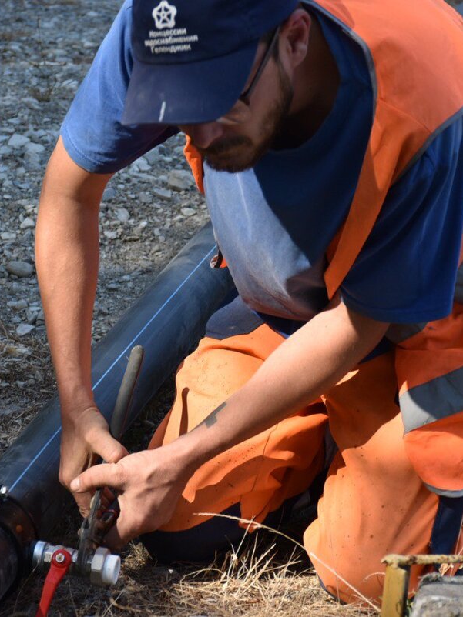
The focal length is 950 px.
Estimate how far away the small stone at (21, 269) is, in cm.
348.4
